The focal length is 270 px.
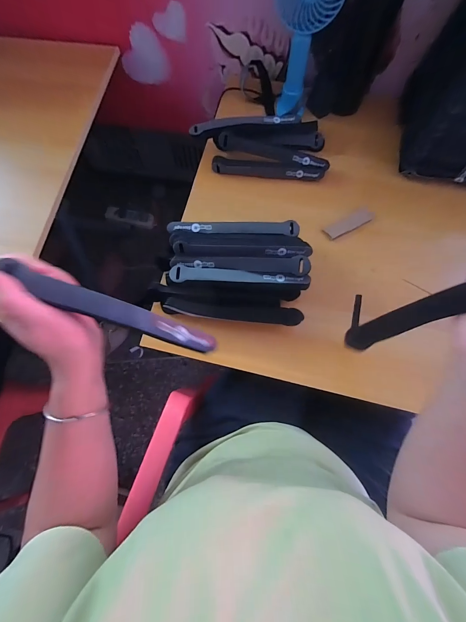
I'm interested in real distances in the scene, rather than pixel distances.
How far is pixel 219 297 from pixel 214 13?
578 millimetres

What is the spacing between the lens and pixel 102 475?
30.2 cm

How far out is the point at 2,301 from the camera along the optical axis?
19.6cm

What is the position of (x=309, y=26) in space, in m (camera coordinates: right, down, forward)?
(0.129, -0.482, 0.453)

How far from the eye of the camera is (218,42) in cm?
56.5

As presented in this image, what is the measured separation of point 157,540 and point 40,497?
14.8 cm

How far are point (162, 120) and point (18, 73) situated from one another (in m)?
0.310

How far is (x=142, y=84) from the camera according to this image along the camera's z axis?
66.1 cm

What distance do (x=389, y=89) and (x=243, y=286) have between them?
57.7 cm

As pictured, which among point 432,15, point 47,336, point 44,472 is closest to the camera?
point 47,336

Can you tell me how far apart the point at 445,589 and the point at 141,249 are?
3.614ft

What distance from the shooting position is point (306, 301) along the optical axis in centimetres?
46.5

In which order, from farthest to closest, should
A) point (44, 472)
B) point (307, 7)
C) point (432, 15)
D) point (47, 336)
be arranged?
point (432, 15), point (307, 7), point (44, 472), point (47, 336)

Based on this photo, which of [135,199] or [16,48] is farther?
[135,199]

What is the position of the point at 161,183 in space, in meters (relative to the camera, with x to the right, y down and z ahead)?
(-0.297, -0.529, 1.111)

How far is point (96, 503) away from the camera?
29.8 cm

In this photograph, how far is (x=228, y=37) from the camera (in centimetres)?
55.5

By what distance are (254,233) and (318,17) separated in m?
0.385

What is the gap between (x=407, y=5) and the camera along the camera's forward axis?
1.595 ft

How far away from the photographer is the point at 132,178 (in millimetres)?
1083

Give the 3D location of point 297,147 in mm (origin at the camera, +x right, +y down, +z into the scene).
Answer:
(126, -318, 521)

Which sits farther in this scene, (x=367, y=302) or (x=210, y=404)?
(x=210, y=404)
